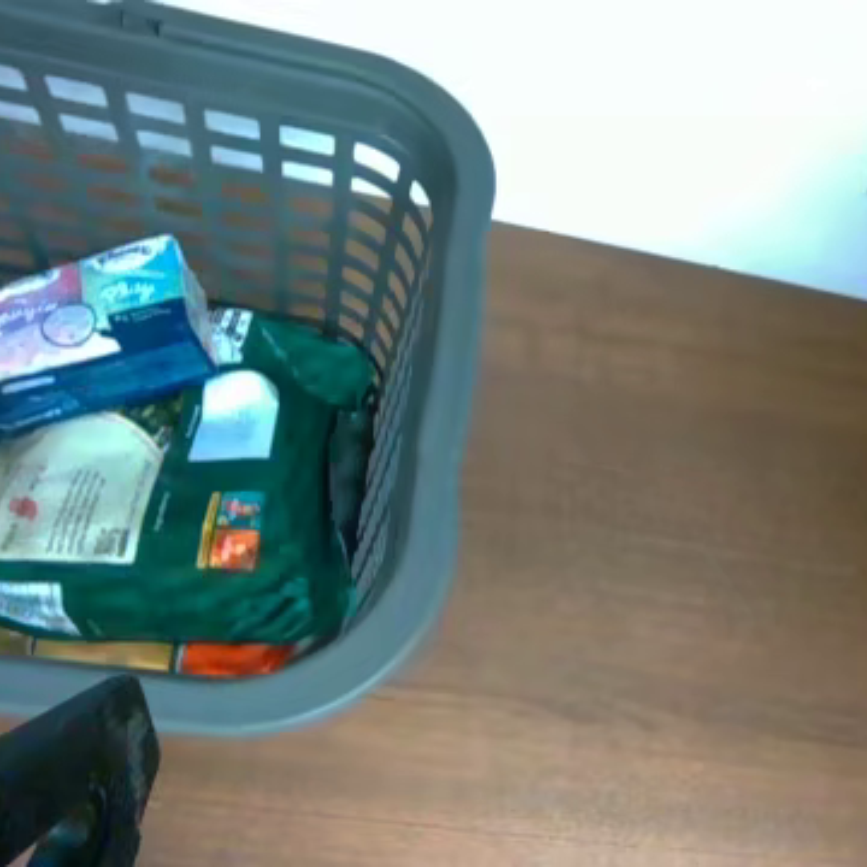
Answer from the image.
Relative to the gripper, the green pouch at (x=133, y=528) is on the left.
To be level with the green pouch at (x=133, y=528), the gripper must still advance 26.9 cm.
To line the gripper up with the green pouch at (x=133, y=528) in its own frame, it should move 21.2 cm to the left and 14.0 cm down.
